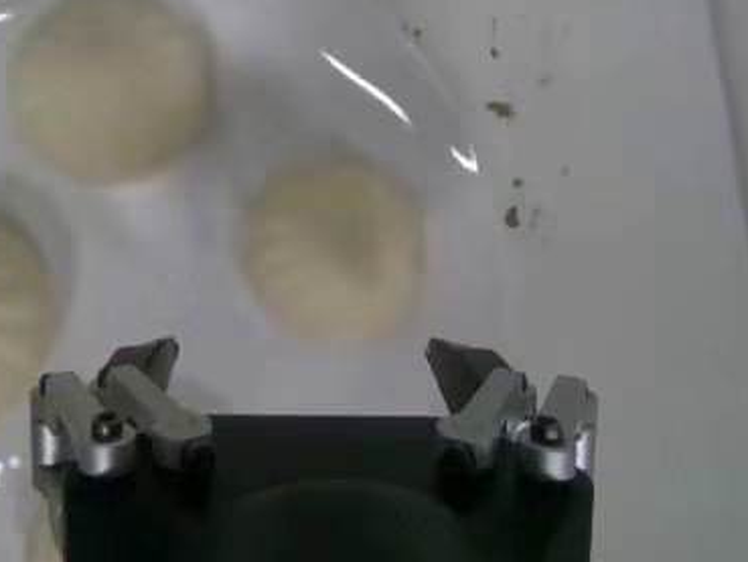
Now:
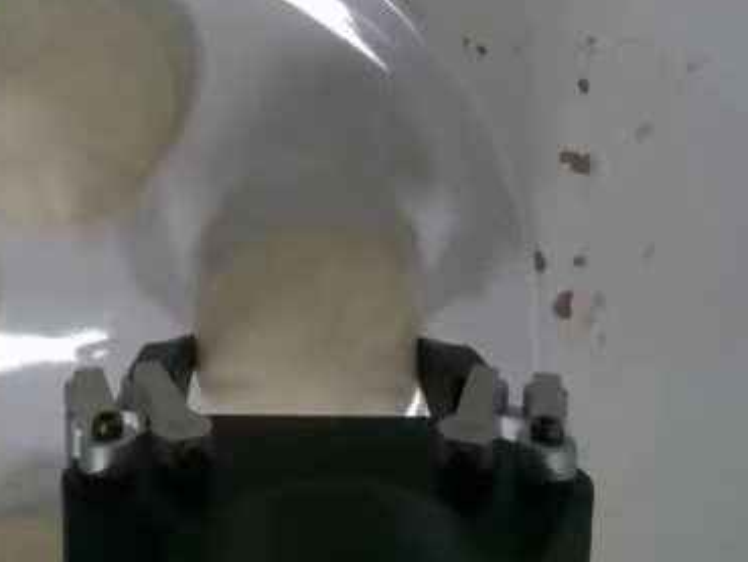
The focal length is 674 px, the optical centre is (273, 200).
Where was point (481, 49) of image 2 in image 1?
[417, 32]
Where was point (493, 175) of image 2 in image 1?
[445, 113]
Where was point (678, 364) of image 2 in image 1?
[601, 255]
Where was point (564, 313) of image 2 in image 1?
[513, 223]
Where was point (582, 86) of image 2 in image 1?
[494, 53]
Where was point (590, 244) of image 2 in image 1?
[524, 169]
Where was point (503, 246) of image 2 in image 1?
[461, 166]
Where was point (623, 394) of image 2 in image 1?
[567, 283]
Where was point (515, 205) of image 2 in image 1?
[465, 133]
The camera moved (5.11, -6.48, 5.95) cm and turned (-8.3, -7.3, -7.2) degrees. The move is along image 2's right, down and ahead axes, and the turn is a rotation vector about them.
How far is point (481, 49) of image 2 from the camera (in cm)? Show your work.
In image 1: (417, 32)
Lens distortion: small
With the camera's turn undone = (417, 32) rotated by (8.3, 7.3, 7.2) degrees = (548, -58)
Disparity in y = -58 − 49 = -107 px
Pixels from centre = -58 − 200 = -258 px
Depth = (focal length × move down − pixels from centre × move ahead) / disparity = (674 × (-6.48) − (-258) × 5.95) / (-107) = (-4367.52 − (-1535.1)) / (-107) = -2832.42 / (-107) = 26.5 cm
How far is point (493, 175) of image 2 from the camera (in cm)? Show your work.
In image 1: (445, 113)
Lens distortion: small
With the camera's turn undone = (445, 113) rotated by (8.3, 7.3, 7.2) degrees = (563, 35)
Disparity in y = 35 − 175 = -140 px
Pixels from centre = 35 − 200 = -165 px
Depth = (focal length × move down − pixels from centre × move ahead) / disparity = (674 × (-6.48) − (-165) × 5.95) / (-140) = (-4367.52 − (-981.75)) / (-140) = -3385.77 / (-140) = 24.2 cm
